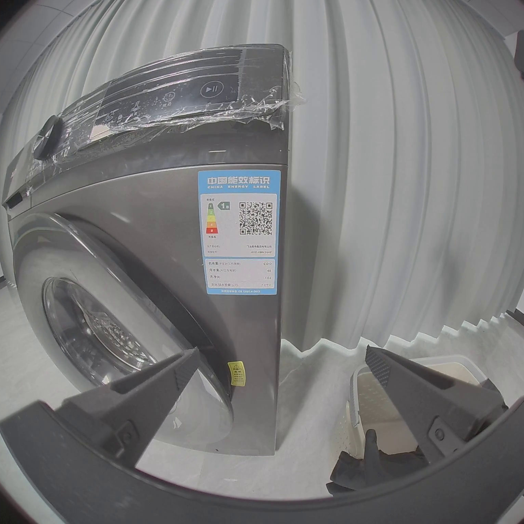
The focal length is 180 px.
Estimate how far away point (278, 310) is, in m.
0.175
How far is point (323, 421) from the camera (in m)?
0.485
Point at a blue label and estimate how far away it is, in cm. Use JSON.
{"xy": [239, 233], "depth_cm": 14.5}
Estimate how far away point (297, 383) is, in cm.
64.9
